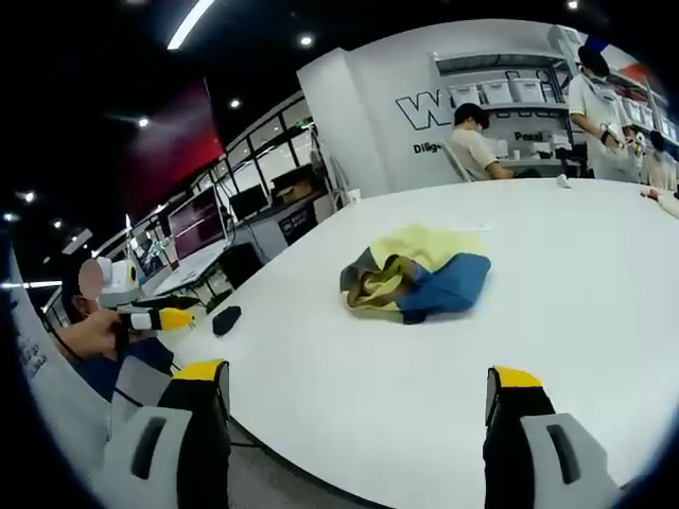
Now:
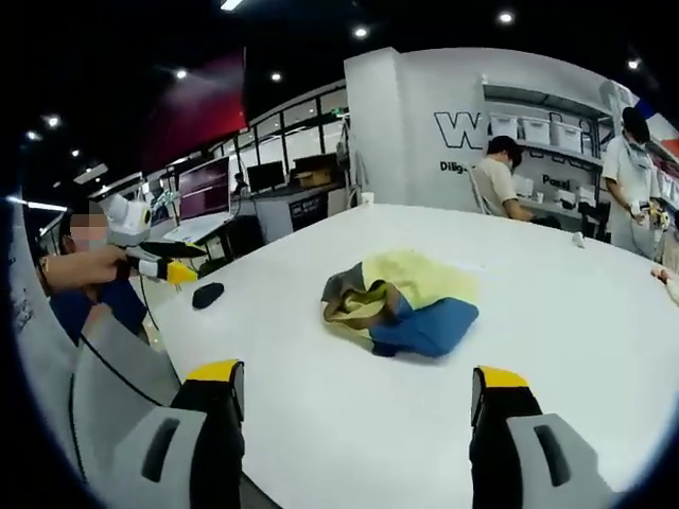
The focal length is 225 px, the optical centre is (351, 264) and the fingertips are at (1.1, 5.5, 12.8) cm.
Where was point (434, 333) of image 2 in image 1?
[455, 288]
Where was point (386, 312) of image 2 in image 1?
[407, 281]
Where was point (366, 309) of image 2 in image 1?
[386, 286]
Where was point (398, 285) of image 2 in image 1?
[410, 256]
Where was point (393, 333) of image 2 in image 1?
[417, 299]
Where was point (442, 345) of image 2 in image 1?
[465, 296]
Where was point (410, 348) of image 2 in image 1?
[436, 308]
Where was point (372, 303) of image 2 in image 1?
[391, 280]
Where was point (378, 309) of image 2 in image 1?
[397, 282]
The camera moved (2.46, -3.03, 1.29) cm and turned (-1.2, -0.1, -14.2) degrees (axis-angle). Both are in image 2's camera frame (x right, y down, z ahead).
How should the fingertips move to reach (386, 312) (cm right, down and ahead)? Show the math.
In image 1: (407, 281)
Lens distortion: small
Without the rotation = (407, 281) rotated by (1.2, 0.1, 14.2) degrees = (402, 290)
Disparity in y = 290 - 312 = -22 px
Pixels from centre = 290 - 264 = 26 px
Depth = (focal length · move down - pixels from centre · move ahead) / disparity = (225 · (-3.03) - 26 · 1.29) / (-22) = (-681.75 - 33.54) / (-22) = -715.29 / (-22) = 32.5 cm
Right of the camera ≈ 5.3 cm
Down from the camera ≈ 7.1 cm
From the fingertips = (right, down, depth) - fingertips = (5.3, 7.1, 32.5) - (1.1, 5.5, 12.8) = (4.2, 1.6, 19.7) cm
Between the fingers? no
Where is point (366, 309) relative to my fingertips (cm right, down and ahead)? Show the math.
In image 1: (386, 286)
Lens distortion: small
Without the rotation = (386, 286) rotated by (1.2, 0.1, 14.2) degrees = (380, 289)
Disparity in y = 289 - 309 = -20 px
Pixels from centre = 289 - 264 = 25 px
Depth = (focal length · move down - pixels from centre · move ahead) / disparity = (225 · (-3.03) - 25 · 1.29) / (-20) = (-681.75 - 32.25) / (-20) = -714 / (-20) = 35.7 cm
Right of the camera = (x - centre x) · depth / focal length = (366 - 351) · 35.7 / 225 = 2.4 cm
Down from the camera = (y - centre y) · depth / focal length = (309 - 264) · 35.7 / 225 = 7.1 cm
From the fingertips = (right, down, depth) - fingertips = (2.4, 7.1, 35.7) - (1.1, 5.5, 12.8) = (1.3, 1.6, 22.9) cm
Between the fingers? no
